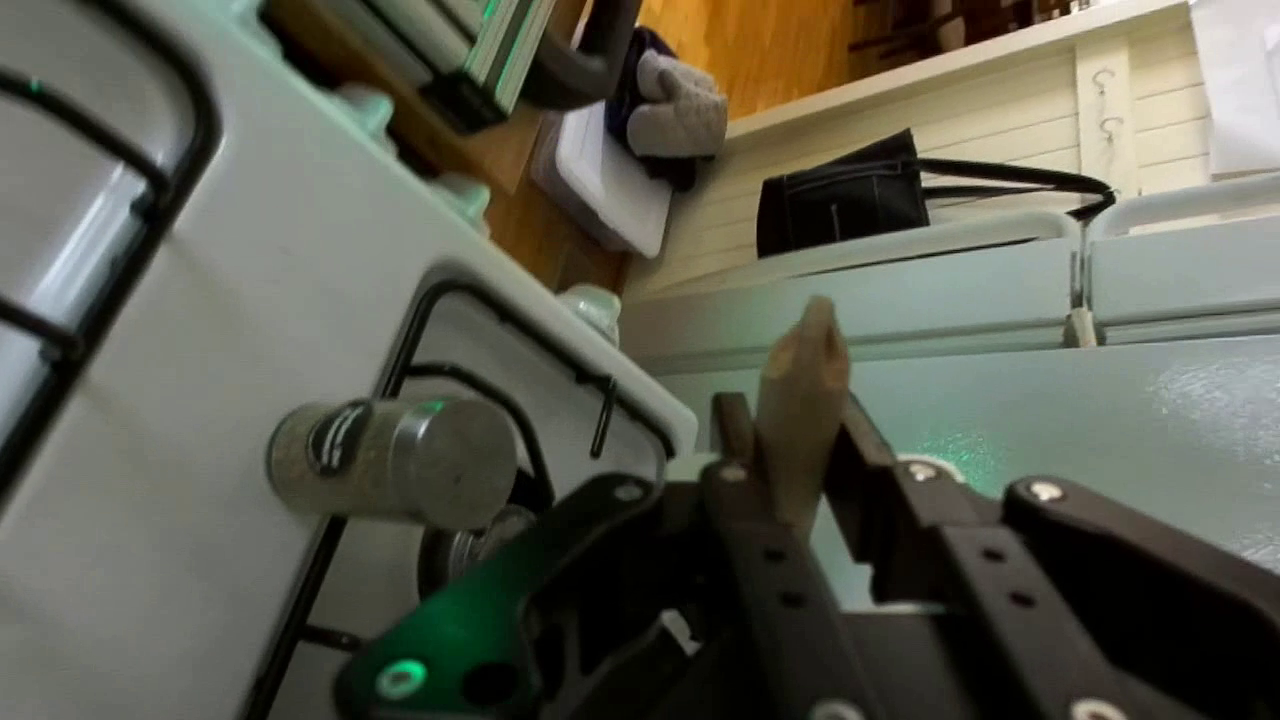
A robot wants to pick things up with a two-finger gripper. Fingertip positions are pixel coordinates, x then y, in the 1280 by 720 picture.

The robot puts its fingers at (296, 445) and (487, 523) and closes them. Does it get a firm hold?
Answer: Yes

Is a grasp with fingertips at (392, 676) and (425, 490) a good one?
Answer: No

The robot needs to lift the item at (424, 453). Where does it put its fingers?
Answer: [[404, 558], [419, 368]]

